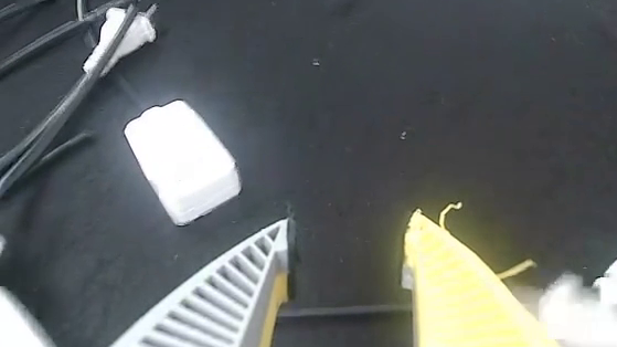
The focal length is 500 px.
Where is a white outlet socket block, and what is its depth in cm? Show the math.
Pixel: (182, 161)
Endpoints: (147, 180), (216, 137)
Apparent span = √((216 − 147)² + (180 − 137)²) = 81 px
Actual span ≈ 3.2 cm
Depth = focal length × actual span ÷ apparent span = 500 × 3.2 ÷ 81 = 19.8 cm
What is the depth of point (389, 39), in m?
0.288
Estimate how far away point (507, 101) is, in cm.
26.4
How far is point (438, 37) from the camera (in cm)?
29.2
